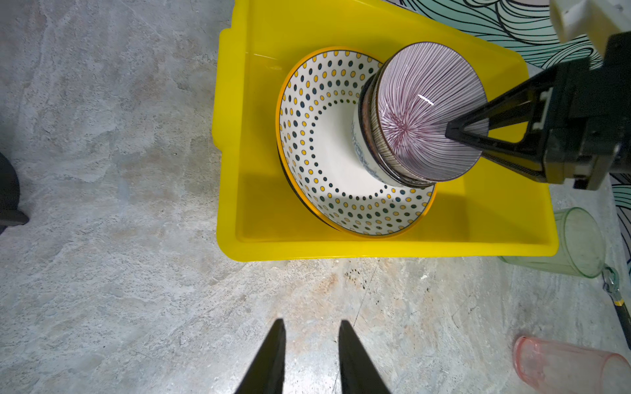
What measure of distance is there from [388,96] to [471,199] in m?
0.231

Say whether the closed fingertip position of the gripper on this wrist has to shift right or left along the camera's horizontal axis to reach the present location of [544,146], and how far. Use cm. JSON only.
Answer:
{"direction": "right", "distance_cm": 15.7}

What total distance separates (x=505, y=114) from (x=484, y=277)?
0.830ft

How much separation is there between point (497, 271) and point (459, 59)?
0.315m

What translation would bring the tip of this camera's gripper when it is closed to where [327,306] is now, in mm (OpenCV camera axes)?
(20, 63, 166)

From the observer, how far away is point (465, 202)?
0.345m

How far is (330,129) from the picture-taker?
25.5cm

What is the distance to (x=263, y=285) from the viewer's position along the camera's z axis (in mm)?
243

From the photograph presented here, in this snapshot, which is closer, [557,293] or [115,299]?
[115,299]

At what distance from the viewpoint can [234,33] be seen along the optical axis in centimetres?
17.3

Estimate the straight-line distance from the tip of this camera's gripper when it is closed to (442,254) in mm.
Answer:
161

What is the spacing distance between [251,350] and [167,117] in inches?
9.80

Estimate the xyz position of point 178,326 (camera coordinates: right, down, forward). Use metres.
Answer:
(-0.128, 0.112, 0.214)

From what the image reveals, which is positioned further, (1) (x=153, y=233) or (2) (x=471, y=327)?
(2) (x=471, y=327)

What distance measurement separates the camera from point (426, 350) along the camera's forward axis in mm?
290

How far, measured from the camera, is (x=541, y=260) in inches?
11.59

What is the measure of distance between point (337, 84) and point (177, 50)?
0.189 meters

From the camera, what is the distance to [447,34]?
0.253 metres

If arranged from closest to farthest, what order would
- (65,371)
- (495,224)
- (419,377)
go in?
(65,371) < (419,377) < (495,224)

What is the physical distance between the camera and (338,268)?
272 millimetres

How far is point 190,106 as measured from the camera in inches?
9.83

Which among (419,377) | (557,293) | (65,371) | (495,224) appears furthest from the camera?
(557,293)

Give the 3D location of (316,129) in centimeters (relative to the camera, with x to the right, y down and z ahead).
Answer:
(0.6, -7.7, 24.9)

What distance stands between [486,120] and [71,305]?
399mm

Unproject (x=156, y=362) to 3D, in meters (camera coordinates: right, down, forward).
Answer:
(-0.143, 0.138, 0.204)

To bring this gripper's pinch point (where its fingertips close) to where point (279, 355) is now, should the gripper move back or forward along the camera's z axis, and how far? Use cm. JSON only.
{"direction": "back", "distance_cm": 2.1}
